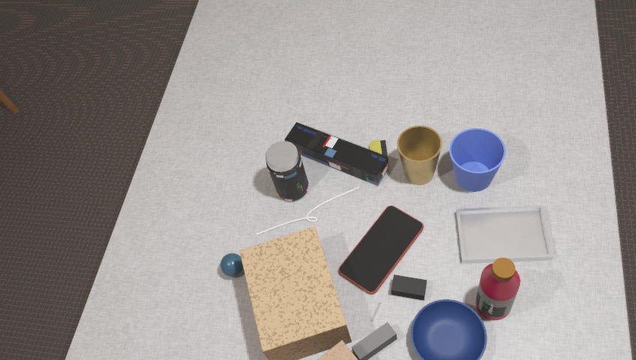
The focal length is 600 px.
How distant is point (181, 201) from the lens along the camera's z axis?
1119 mm

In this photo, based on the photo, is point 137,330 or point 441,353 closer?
point 441,353

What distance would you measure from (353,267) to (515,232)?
0.27m

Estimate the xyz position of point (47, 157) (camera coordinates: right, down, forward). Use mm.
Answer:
(-1002, -82, 2225)

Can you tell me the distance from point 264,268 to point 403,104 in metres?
0.45

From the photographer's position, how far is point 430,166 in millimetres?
1003

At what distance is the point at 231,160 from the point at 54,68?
166.7cm

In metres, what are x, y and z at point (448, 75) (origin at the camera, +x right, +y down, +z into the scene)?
(0.259, -0.207, 1.186)

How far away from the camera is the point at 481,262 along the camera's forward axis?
0.97 m

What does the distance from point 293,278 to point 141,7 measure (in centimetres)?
205.0

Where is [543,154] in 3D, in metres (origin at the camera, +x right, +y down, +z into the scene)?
(0.399, -0.046, 1.062)

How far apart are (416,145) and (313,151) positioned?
18.7 cm

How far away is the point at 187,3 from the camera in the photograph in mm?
2572

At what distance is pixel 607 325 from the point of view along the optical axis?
0.89 metres

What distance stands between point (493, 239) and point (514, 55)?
0.41 m

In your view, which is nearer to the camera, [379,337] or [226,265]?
[379,337]

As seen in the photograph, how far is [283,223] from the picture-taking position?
3.473 ft

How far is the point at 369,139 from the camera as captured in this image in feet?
3.71

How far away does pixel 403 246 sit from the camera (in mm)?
998

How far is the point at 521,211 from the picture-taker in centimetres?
100.6
